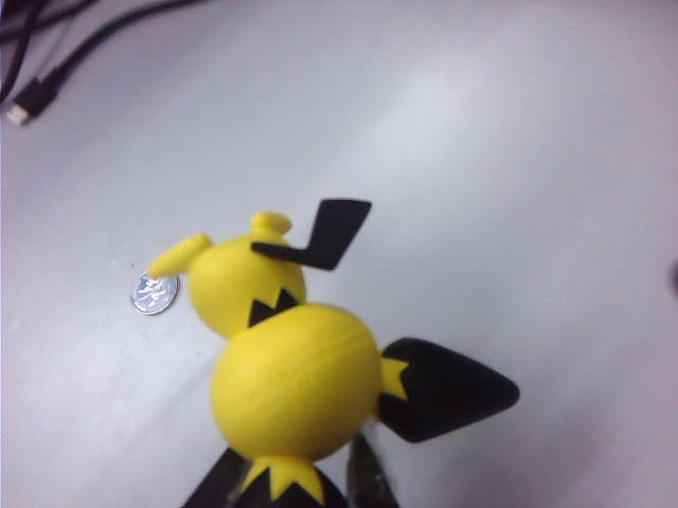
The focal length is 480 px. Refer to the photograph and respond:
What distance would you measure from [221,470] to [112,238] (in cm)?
13.7

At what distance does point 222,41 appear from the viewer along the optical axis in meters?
0.223

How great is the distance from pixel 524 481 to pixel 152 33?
247 mm

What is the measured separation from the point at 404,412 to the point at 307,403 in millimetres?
23

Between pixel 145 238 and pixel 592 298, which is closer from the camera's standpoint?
pixel 592 298

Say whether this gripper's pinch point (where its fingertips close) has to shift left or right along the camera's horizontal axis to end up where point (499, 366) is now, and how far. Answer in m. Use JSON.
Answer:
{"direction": "right", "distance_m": 0.053}

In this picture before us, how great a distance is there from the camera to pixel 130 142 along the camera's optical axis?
0.212 m

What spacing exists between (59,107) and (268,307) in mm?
208

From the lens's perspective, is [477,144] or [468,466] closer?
[468,466]

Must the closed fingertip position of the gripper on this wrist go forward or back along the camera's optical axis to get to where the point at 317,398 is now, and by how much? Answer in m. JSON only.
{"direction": "back", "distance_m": 0.018}

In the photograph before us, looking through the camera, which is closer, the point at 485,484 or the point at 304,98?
the point at 485,484

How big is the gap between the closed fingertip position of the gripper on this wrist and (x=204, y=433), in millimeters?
68

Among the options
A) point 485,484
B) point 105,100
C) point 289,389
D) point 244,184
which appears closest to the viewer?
point 289,389

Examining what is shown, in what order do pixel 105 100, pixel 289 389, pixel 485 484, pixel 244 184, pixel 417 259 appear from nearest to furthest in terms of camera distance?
1. pixel 289 389
2. pixel 485 484
3. pixel 417 259
4. pixel 244 184
5. pixel 105 100

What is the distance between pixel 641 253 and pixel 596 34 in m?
0.087

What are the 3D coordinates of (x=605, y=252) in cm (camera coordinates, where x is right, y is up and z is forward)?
(7.7, 0.0, 14.3)

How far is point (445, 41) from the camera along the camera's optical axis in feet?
0.627

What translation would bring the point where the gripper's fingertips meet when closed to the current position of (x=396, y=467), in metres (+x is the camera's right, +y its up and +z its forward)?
(0.023, -0.022, 0.038)

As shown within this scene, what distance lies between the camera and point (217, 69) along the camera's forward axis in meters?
0.217

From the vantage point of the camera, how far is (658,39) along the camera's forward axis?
0.168 meters

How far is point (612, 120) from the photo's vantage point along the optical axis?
160 mm

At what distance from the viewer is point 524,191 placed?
0.157 metres

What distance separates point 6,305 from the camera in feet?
0.632

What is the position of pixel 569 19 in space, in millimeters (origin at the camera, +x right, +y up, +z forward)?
(84, 87, 181)

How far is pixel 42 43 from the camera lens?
255mm

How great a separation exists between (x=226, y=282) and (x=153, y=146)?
14.6 cm

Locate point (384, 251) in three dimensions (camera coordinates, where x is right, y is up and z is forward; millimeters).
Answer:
(13, 0, 161)
